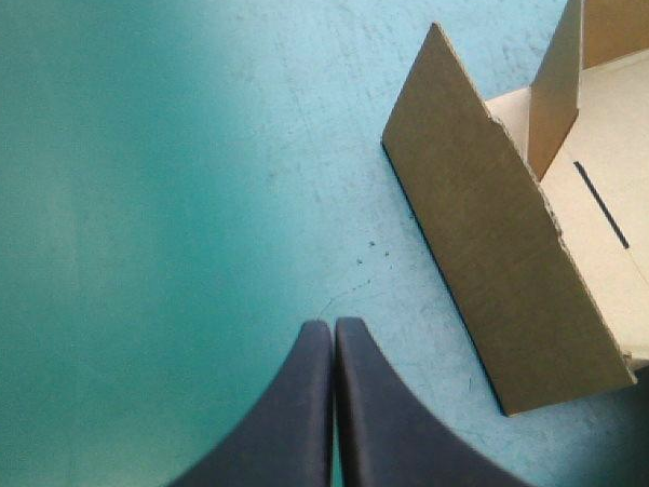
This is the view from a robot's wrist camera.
Operator: What is the depth value of the teal-green cover near 147,202?
Robot: approximately 13.3in
Operator: Tell me how far into the scene pixel 438,471 sits, measured from the camera.
Robot: approximately 2.5in
Operator: How far into the scene is pixel 293,287, counting from the camera?
Robot: approximately 12.3in
Operator: i need the depth for pixel 623,81
Robot: approximately 13.5in
